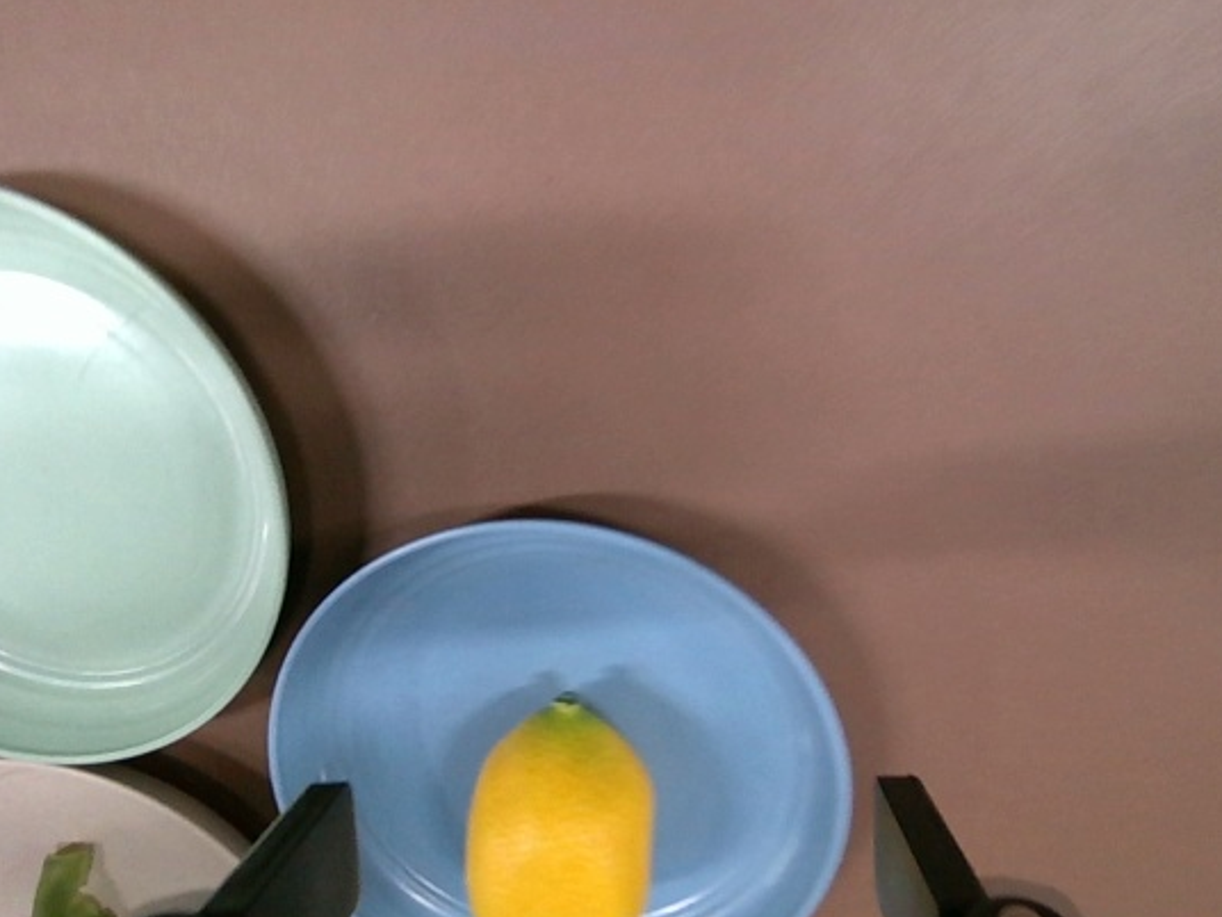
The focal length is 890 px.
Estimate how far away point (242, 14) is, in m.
0.25
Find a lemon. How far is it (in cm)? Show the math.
Pixel: (559, 838)
Edges: (468, 836), (653, 836)
Span in pixels = 653 − 468 = 185 px
Physical span ≈ 5.7 cm
Distance from the camera = focal length × physical span / span in pixels = 890 × 5.7 / 185 = 27.4 cm
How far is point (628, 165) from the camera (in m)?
0.26
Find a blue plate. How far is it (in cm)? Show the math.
Pixel: (694, 674)
Edges: (270, 766), (849, 766)
Span in pixels = 849 − 270 = 579 px
Physical span ≈ 19.7 cm
Distance from the camera = focal length × physical span / span in pixels = 890 × 19.7 / 579 = 30.3 cm
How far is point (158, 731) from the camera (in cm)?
30.4
